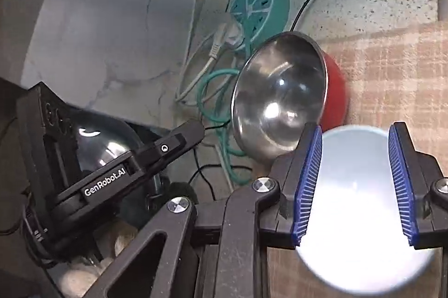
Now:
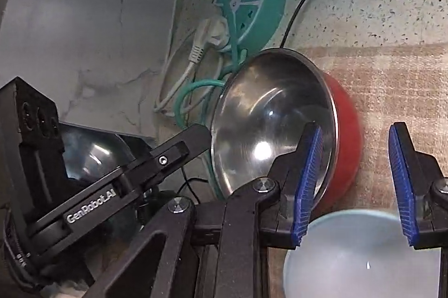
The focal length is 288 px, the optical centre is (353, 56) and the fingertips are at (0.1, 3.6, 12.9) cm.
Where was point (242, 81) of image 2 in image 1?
[260, 56]
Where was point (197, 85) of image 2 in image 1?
[217, 73]
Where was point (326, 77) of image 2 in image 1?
[323, 53]
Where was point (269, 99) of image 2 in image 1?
[280, 71]
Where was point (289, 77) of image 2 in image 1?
[297, 54]
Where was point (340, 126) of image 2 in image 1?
[331, 91]
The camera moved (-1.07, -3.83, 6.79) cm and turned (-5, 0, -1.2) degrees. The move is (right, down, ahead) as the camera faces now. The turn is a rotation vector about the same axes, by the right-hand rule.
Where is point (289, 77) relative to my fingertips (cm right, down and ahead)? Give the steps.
Same point in image 1: (297, 54)
Lens distortion: small
With the camera's turn undone = (297, 54) rotated by (5, 0, 1.2) degrees = (297, 28)
Parallax in y = 28 − 77 = -49 px
Pixels from centre = 28 − 56 = -28 px
Depth = (focal length × move down − pixels from centre × move ahead) / parallax = (288 × (-3.83) − (-28) × 6.79) / (-49) = (-1103.04 − (-190.12)) / (-49) = -912.92 / (-49) = 18.6 cm
Right of the camera = (x − centre x) × depth / focal length = (289 − 353) × 18.6 / 288 = -4.1 cm
Down from the camera = (y − centre y) × depth / focal length = (77 − 56) × 18.6 / 288 = 1.4 cm
From the fingertips = (right, down, depth) − fingertips = (-4.1, 1.4, 18.6) − (0.1, 3.6, 12.9) = (-4.2, -2.2, 5.7) cm
Between the fingers? no
